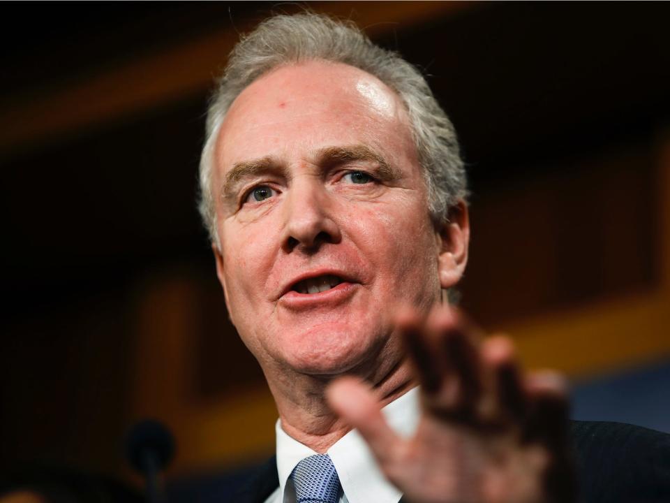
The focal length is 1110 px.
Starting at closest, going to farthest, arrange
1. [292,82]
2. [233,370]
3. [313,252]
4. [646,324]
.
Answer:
[313,252] < [292,82] < [646,324] < [233,370]

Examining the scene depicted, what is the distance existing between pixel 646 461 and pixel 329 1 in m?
2.62

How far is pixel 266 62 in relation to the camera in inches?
101

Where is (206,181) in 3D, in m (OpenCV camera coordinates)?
(-0.30, -0.16, 2.56)

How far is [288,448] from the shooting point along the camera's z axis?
213 centimetres

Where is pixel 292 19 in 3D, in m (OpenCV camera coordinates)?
(-0.11, -0.58, 2.76)

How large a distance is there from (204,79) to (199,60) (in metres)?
0.10

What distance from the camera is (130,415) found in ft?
15.6

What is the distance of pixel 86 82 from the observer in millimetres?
4461

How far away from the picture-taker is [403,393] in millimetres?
2113

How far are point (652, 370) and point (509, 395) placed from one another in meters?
2.63

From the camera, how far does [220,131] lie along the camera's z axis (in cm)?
252

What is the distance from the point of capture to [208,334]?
4.78 m

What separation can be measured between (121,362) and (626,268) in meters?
2.24

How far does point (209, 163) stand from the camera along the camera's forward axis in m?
2.55

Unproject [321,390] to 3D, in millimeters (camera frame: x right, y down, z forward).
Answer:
(-26, 262, 2086)

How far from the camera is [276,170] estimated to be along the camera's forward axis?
2232 mm

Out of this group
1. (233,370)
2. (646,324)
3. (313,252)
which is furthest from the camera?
(233,370)

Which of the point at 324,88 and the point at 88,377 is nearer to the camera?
the point at 324,88

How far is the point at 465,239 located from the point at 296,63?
0.55 metres

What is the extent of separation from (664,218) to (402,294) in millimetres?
2148

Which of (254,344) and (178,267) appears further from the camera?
(178,267)

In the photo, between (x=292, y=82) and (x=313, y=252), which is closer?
(x=313, y=252)
